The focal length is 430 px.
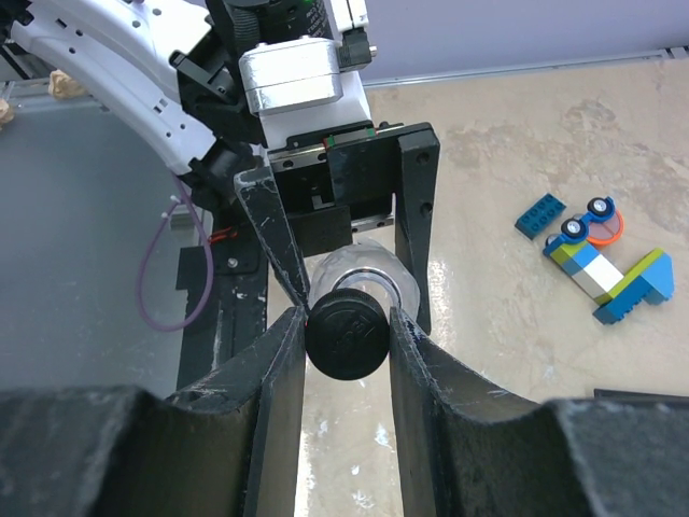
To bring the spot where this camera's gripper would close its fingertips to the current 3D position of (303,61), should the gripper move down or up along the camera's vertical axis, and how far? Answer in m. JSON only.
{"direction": "up", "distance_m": 0.104}

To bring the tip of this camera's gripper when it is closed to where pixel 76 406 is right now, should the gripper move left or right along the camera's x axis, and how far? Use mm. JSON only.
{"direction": "left", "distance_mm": 21}

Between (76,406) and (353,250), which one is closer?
(76,406)

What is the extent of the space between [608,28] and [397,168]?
2.307 ft

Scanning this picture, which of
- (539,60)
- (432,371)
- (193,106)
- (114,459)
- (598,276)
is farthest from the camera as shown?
(539,60)

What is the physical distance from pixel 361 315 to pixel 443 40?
0.710 metres

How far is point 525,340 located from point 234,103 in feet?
1.385

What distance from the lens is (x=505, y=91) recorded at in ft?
2.264

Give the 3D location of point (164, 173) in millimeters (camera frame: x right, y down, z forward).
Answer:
(-301, -145, 671)

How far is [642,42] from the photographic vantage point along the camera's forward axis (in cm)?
72.9

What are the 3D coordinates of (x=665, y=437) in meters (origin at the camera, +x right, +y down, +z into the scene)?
(0.025, 0.014, 0.034)

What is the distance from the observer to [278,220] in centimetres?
23.8

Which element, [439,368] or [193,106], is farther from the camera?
[193,106]

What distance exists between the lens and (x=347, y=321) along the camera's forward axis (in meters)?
0.133

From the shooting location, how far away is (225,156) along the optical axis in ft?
1.638

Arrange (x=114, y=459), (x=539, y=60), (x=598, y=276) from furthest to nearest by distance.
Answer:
(x=539, y=60) → (x=598, y=276) → (x=114, y=459)

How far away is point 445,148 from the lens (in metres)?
0.651

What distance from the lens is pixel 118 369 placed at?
1.783 feet

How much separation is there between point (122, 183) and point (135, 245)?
0.403 feet

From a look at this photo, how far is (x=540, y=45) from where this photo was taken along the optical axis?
2.378ft

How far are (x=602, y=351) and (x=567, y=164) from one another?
0.278 m

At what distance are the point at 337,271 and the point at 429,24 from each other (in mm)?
631

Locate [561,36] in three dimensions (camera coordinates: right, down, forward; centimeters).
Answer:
(35.3, -38.8, 71.0)

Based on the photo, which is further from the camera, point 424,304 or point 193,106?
point 193,106

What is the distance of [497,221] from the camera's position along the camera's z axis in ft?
1.937

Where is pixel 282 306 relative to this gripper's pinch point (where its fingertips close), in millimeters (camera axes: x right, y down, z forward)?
(-92, 37, 416)

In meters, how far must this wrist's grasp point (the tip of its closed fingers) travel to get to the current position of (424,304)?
0.124
